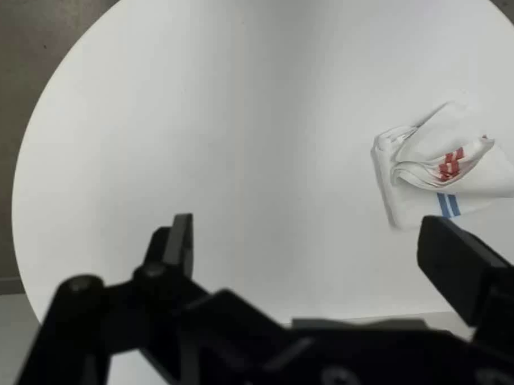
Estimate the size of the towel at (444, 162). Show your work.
Real span ≈ 17.1 cm
Edges: (381, 185), (496, 144)
Apparent span = √((496 - 381)² + (185 - 144)²) = 122 px
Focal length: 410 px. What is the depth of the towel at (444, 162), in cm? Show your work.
Distance = focal length × real span / apparent span = 410 × 17.1 / 122 = 57.5 cm
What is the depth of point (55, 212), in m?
0.669
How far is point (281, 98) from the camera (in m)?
0.632
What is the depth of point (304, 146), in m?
0.656
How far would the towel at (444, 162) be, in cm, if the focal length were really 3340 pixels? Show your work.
Distance = focal length × real span / apparent span = 3340 × 17.1 / 122 = 468.1 cm
